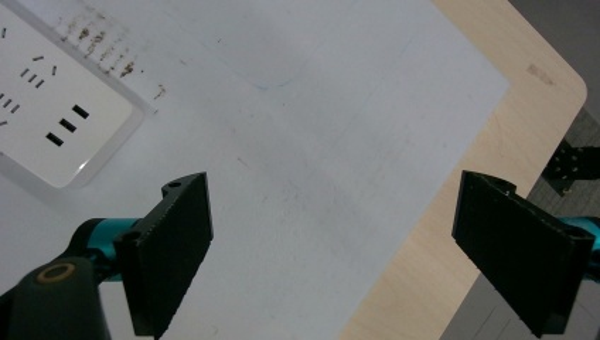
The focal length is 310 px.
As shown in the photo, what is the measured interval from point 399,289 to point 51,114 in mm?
354

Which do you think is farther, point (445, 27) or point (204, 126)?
point (445, 27)

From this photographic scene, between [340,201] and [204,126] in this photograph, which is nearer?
[204,126]

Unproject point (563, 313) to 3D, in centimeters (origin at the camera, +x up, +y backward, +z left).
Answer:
(-3.1, -6.6, -5.7)

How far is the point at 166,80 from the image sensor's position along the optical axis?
0.28 meters

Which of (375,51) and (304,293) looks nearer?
(304,293)

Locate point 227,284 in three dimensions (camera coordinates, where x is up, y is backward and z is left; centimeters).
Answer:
(-10.4, -28.2, 6.6)

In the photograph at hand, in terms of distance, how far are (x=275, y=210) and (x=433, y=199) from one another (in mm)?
176

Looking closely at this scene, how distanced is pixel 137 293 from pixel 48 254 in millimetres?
262

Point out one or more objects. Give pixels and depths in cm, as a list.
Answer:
- power strip [50,115]: 23.1 cm

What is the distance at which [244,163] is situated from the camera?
288mm

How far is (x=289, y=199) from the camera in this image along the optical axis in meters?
0.30

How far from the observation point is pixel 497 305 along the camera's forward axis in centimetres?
103.8

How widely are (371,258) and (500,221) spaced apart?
0.24 metres

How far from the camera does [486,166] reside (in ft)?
1.17

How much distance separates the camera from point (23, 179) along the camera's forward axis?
251 mm

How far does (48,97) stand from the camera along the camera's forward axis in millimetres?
231

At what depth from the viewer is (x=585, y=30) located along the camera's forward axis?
1233 millimetres
